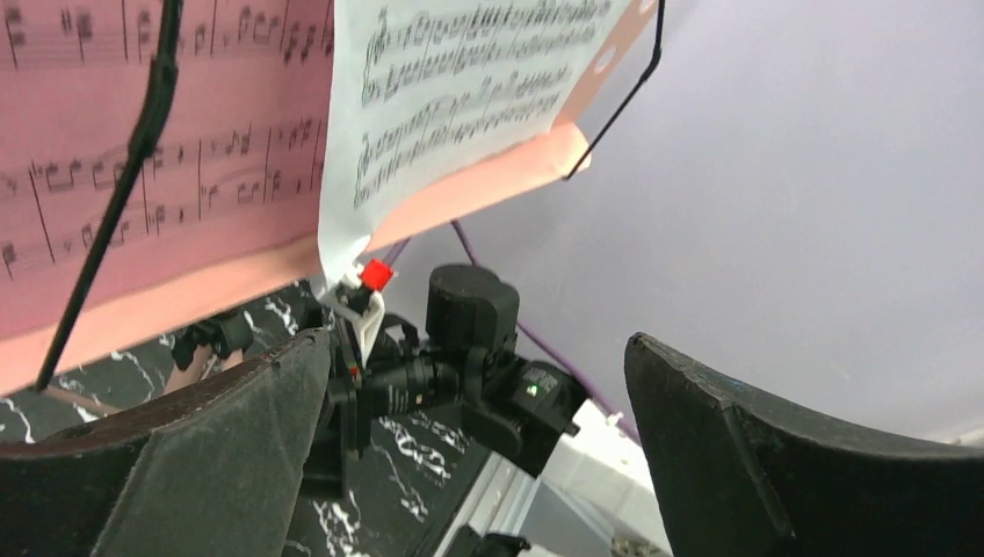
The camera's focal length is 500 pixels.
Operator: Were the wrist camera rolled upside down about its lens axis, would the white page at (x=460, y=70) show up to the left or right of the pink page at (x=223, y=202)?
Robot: Left.
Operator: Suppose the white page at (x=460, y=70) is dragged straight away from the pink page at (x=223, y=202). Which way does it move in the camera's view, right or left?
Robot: Right.
